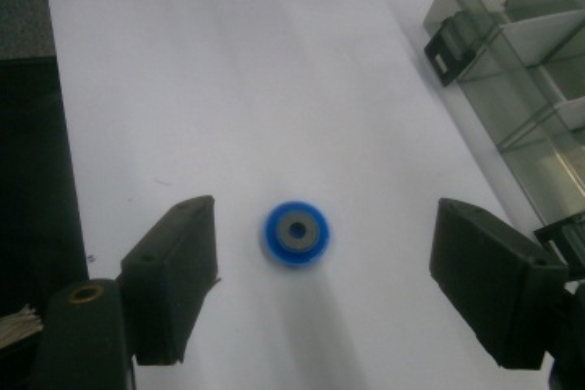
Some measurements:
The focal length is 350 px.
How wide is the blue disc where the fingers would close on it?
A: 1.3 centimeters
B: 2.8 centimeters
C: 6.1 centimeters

B: 2.8 centimeters

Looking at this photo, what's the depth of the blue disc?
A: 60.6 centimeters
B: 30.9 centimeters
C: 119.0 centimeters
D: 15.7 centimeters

D: 15.7 centimeters

